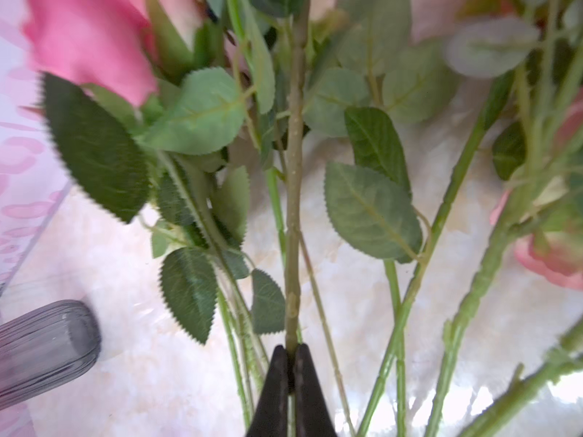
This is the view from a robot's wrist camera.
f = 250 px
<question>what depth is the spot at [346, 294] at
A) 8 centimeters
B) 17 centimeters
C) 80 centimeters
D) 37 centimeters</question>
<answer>B) 17 centimeters</answer>
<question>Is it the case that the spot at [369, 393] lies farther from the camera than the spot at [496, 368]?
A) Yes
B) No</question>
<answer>A) Yes</answer>
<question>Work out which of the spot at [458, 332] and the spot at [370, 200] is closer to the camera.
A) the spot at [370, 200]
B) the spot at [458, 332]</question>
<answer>A) the spot at [370, 200]</answer>
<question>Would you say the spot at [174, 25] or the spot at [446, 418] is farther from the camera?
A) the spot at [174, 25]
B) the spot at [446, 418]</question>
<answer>B) the spot at [446, 418]</answer>
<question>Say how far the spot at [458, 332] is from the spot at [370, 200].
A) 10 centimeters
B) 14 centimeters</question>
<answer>A) 10 centimeters</answer>
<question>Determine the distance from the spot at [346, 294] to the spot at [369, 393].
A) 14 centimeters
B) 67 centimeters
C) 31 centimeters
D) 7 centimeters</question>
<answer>D) 7 centimeters</answer>
